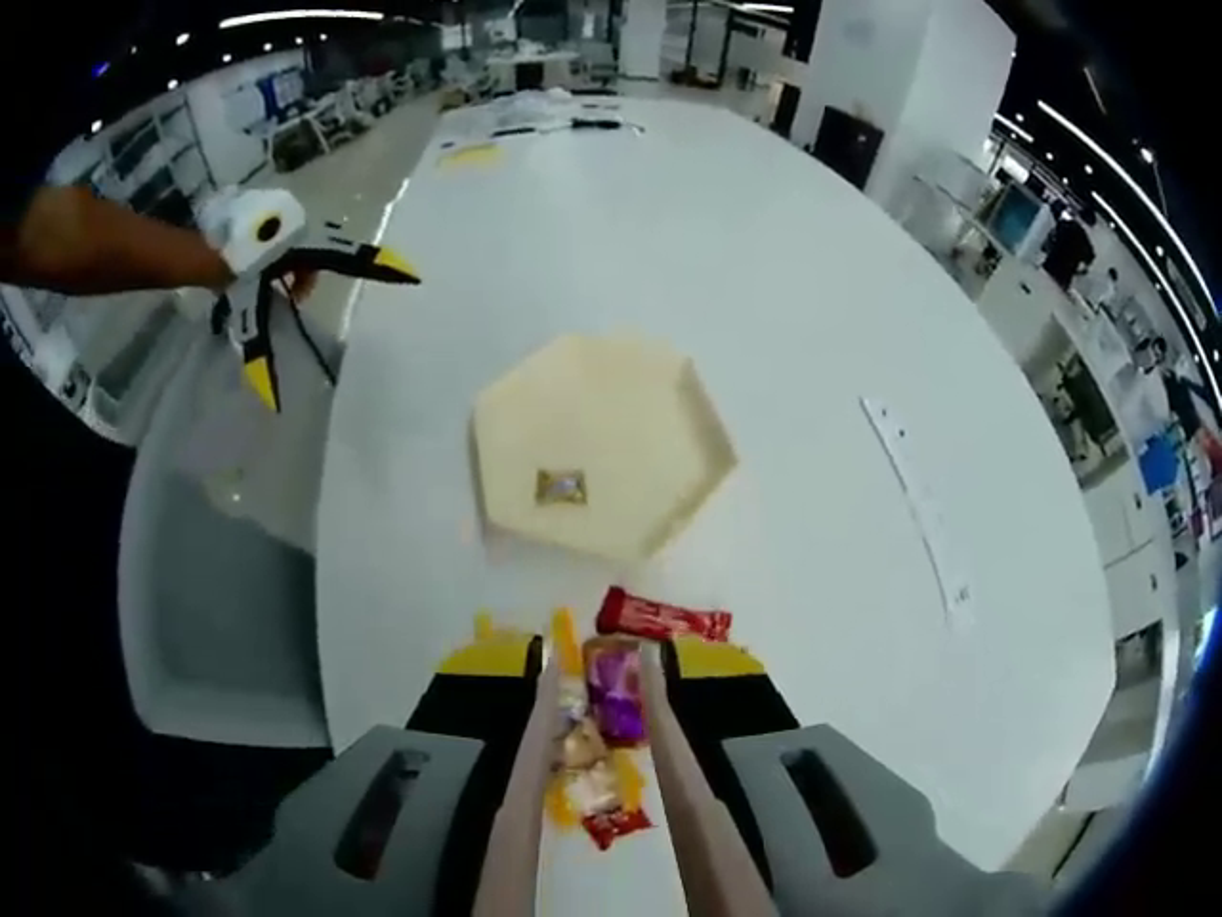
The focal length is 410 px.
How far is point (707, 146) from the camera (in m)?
0.821
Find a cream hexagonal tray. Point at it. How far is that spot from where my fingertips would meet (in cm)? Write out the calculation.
Where the fingertips would meet: at (637, 627), depth: about 12.8 cm
Cream hexagonal tray: at (602, 444), depth: about 34.7 cm
Ahead = object depth - fingertip depth = 34.7 - 12.8 = 21.9 cm
Right of the fingertips: about -1.2 cm
Down from the fingertips: about -7.0 cm
Total distance = sqrt(ahead^2 + right^2 + down^2) = sqrt(21.9^2 + (-1.2)^2 + (-7.0)^2) = 23.0 cm
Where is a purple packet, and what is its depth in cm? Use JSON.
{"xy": [615, 692], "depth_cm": 24.0}
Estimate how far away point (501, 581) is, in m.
0.292
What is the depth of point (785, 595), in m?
0.294
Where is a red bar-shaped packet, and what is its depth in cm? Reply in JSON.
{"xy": [665, 618], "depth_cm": 27.3}
